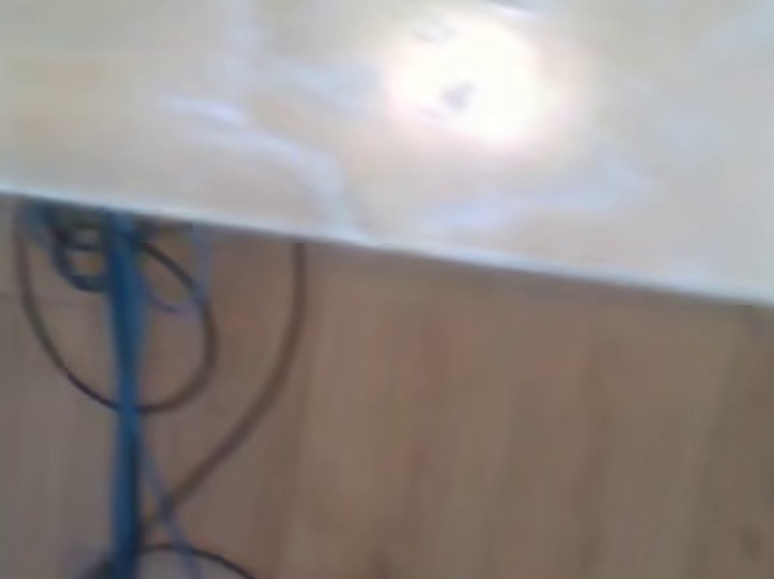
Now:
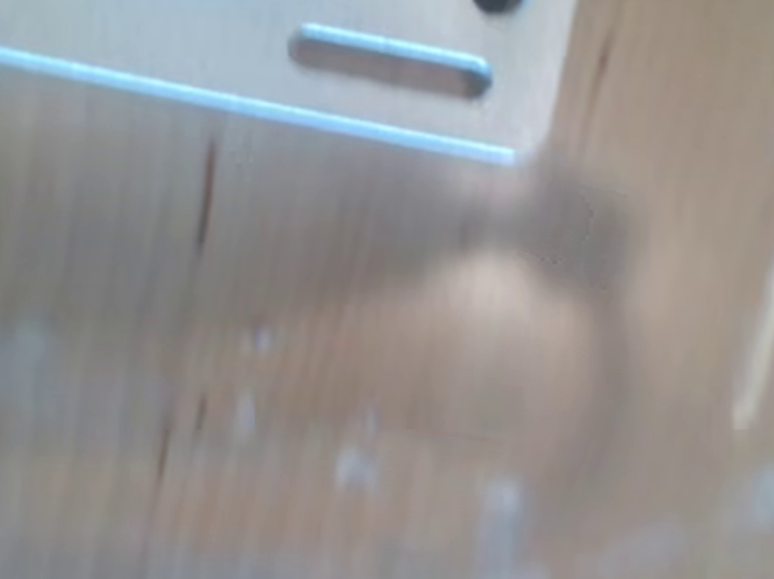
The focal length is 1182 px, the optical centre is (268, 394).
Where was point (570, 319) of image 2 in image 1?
out of view
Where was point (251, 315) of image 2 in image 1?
out of view
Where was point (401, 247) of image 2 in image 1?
out of view
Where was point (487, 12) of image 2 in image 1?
out of view
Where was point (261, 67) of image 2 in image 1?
out of view
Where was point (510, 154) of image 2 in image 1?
out of view
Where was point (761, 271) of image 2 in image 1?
out of view
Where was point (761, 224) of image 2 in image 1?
out of view
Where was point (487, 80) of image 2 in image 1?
out of view
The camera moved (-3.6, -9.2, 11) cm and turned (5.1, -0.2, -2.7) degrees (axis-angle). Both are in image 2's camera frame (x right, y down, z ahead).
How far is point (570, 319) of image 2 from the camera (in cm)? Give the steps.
In image 1: out of view, so can't triangulate
Depth by eye ≈ 19.4 cm
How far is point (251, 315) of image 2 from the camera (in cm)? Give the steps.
In image 1: out of view, so can't triangulate
Depth by eye ≈ 19.1 cm
